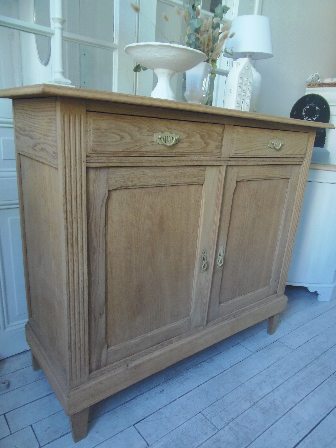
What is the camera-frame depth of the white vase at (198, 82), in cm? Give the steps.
Edge pixels: (201, 62), (193, 102)
Physical size parallel to the image plane ~ 14.5 cm
Size in the image = sqrt((201 - 193)**2 + (102 - 62)**2) = 41 px
Focal length ~ 310 px
Distance = focal length * physical size / size in the image = 310 * 14.5 / 41 = 109.6 cm
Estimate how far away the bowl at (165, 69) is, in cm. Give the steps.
Edge pixels: (127, 53), (204, 53)
Physical size parallel to the image plane ~ 23.2 cm
Size in the image = 204 - 127 = 77 px
Distance = focal length * physical size / size in the image = 310 * 23.2 / 77 = 93.4 cm
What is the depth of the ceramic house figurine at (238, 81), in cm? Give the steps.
Edge pixels: (242, 57), (236, 109)
Physical size parallel to the image plane ~ 19.1 cm
Size in the image = sqrt((242 - 236)**2 + (109 - 57)**2) = 52 px
Distance = focal length * physical size / size in the image = 310 * 19.1 / 52 = 113.9 cm
